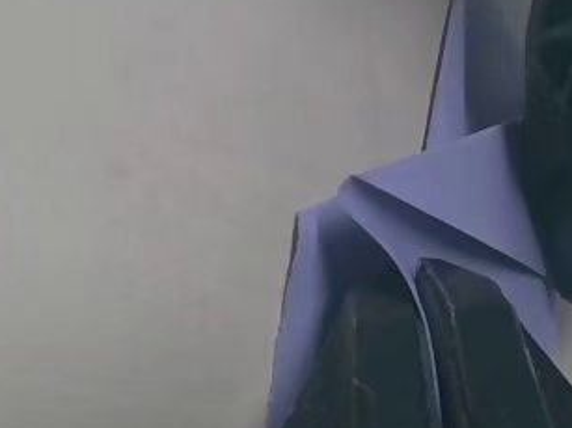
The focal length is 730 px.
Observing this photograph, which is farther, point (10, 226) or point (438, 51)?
point (438, 51)

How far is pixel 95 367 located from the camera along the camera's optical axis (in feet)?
0.280

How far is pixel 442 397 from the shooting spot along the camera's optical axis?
0.070 m

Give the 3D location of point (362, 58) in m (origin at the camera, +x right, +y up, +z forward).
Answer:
(0.013, 0.026, 0.121)

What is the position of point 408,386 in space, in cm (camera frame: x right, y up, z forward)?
(1.2, -1.7, 6.9)

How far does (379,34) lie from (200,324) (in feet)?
0.201

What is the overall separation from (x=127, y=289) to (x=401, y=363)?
0.116 ft

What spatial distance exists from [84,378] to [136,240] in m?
0.018

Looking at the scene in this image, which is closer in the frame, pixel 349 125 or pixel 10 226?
pixel 10 226

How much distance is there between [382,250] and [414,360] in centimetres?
2.8

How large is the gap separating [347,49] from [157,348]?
5.9cm

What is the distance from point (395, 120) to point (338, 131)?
0.038 ft

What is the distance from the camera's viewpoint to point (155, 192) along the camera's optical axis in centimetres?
9.6

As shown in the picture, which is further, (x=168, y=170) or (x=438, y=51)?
(x=438, y=51)

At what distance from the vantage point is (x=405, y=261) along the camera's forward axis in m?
0.098

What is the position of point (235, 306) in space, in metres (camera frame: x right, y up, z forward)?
(-0.006, -0.012, 0.095)

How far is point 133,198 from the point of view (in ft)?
0.309

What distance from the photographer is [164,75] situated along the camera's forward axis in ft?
0.338

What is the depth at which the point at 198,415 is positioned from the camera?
0.289 ft

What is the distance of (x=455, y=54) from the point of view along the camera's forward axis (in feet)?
0.425

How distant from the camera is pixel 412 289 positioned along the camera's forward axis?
89 millimetres
